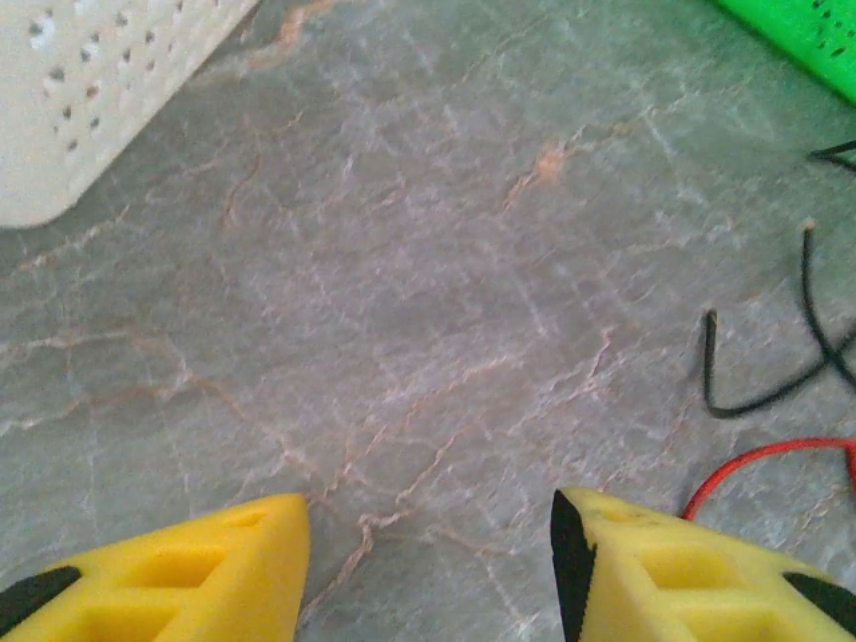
[request] If the image were cropped to keep only x < width / 2, would the part of the green basket seen at (x=816, y=30) be cut out?
(A) yes
(B) no
[reply] (A)
[request] If this photo were rotated 90 degrees clockwise, would the green basket seen at (x=816, y=30) end up nearer the top or bottom?
(A) top
(B) bottom
[reply] (B)
[request] Suppose the image is mirrored across its horizontal midline. Is the white basket seen at (x=94, y=103) then right or left of centre?
(A) right
(B) left
[reply] (B)
